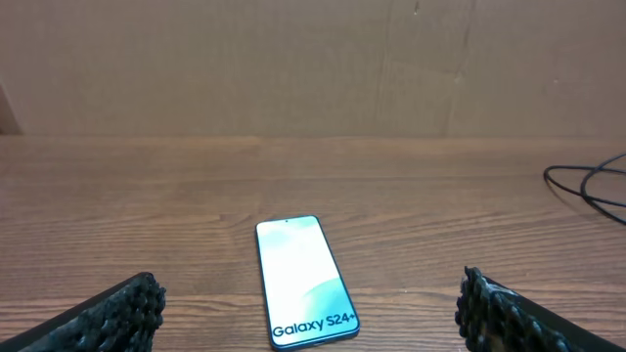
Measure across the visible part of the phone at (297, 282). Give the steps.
Physical size ≈ 7.4 cm
Endpoints: (263, 287), (341, 276)
Apparent size = √((341 - 263)² + (287 - 276)²) = 79 px
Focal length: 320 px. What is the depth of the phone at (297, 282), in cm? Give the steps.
Depth = focal length · physical size / apparent size = 320 · 7.4 / 79 = 30.0 cm
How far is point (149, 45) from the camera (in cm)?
53.5
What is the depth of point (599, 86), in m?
0.614
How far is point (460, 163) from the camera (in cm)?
54.1
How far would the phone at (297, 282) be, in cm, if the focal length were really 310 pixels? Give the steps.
Depth = focal length · physical size / apparent size = 310 · 7.4 / 79 = 29.0 cm
